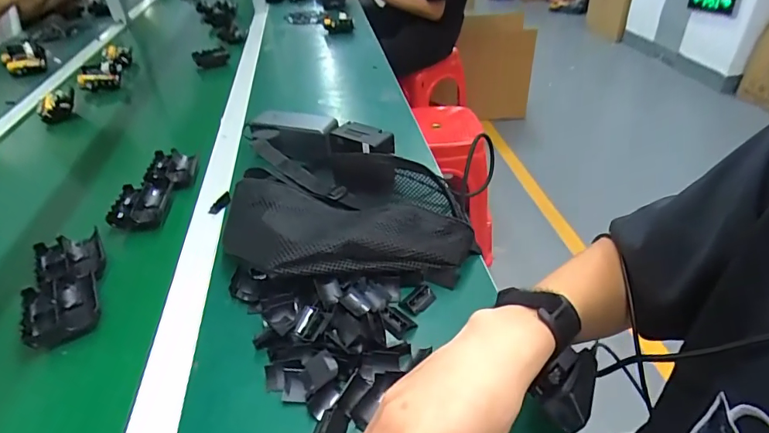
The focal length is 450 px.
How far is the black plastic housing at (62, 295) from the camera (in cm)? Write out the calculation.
Edge pixels: (62, 235), (50, 349)
Actual size ≈ 12.5 cm
Size in the image = sqrt((62 - 50)^2 + (349 - 235)^2) = 115 px
Distance = focal length * actual size / size in the image = 450 * 12.5 / 115 = 48.9 cm
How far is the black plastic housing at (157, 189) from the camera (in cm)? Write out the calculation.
Edge pixels: (182, 153), (123, 229)
Actual size ≈ 13.7 cm
Size in the image = sqrt((182 - 123)^2 + (229 - 153)^2) = 96 px
Distance = focal length * actual size / size in the image = 450 * 13.7 / 96 = 64.2 cm
